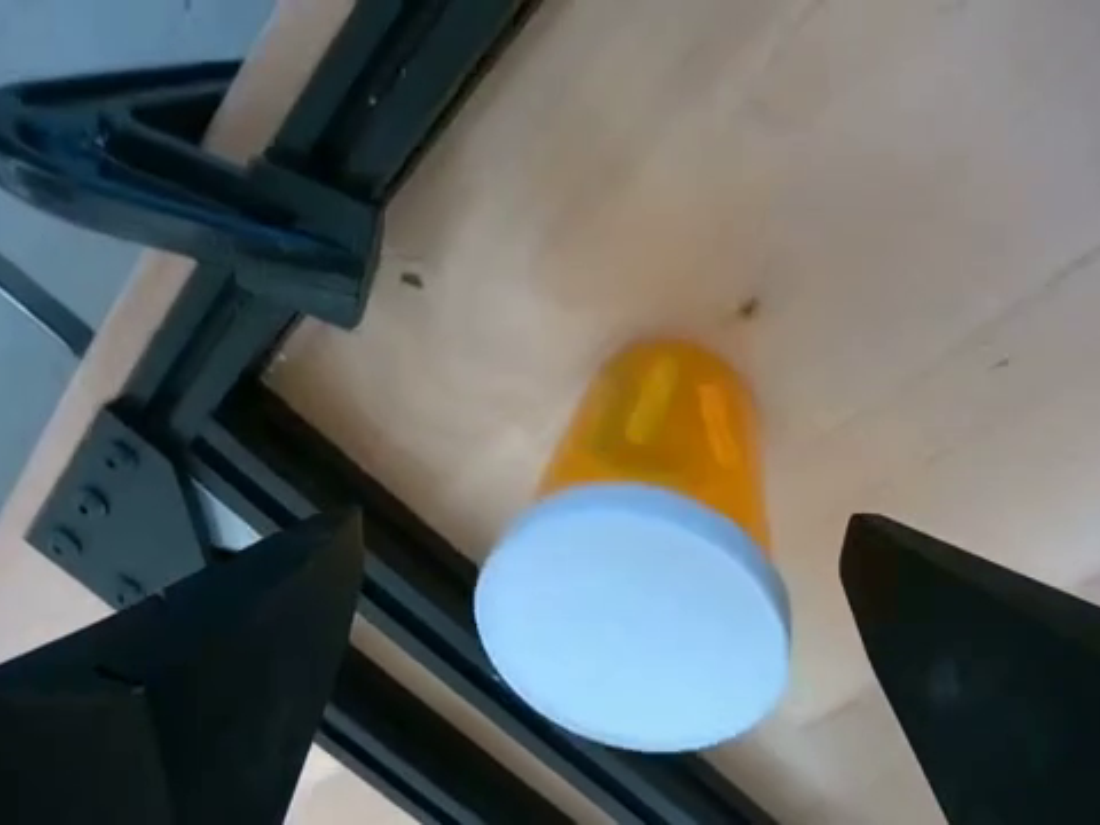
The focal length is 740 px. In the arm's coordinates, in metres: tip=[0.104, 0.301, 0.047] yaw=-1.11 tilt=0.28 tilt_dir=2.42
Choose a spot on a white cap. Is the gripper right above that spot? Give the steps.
White cap: at (631, 592)
Where the gripper would land: (607, 548)
Offset right in the picture ≈ 0.005 m
Offset up in the picture ≈ 0.000 m
Picture right, in the arm's axes = (cos(yaw), sin(yaw)) = (cos(-1.11), sin(-1.11)) = (0.445, -0.896)
Picture up, in the arm's axes = (-sin(yaw), cos(yaw)) = (0.896, 0.445)
Move = offset right × picture right + offset up × picture up = 0.005 × (0.445, -0.896) + 0.000 × (0.896, 0.445) = (0.002, -0.004) m
Target = tip + move = (0.104, 0.301) + (0.002, -0.004) = (0.106, 0.297) m
Length of the move = √(0.002² + (-0.004)²) = 0.004 m
Lined up (within 0.02 m)? 0.004 < 0.02, so yes
